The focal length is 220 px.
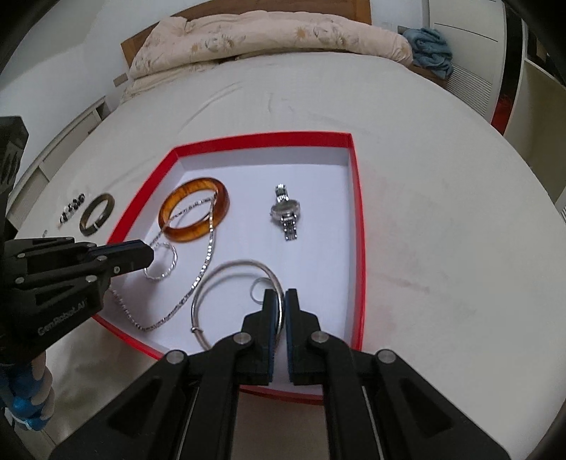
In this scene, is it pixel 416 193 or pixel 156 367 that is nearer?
pixel 156 367

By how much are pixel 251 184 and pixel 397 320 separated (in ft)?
0.57

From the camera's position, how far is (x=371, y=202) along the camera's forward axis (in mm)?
180

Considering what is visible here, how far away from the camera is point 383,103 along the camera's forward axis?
318mm

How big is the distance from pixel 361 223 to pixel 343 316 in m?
0.06

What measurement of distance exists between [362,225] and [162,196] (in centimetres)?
20.7

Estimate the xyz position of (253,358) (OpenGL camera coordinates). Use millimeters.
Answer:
(-10, -45, -72)

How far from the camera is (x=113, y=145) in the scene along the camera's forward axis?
1.360 ft

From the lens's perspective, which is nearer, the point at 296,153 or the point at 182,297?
the point at 182,297

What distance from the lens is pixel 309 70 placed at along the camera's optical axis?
1.672 ft

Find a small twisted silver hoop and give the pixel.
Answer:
(163, 264)

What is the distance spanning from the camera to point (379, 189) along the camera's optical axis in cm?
18.8

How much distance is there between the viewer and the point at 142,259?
14.2 centimetres

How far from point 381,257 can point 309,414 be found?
11.9cm

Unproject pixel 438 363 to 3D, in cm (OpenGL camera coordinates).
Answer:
(10.5, -8.3, -9.7)

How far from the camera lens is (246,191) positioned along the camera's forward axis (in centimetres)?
20.2

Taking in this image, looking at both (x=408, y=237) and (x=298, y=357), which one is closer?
(x=298, y=357)
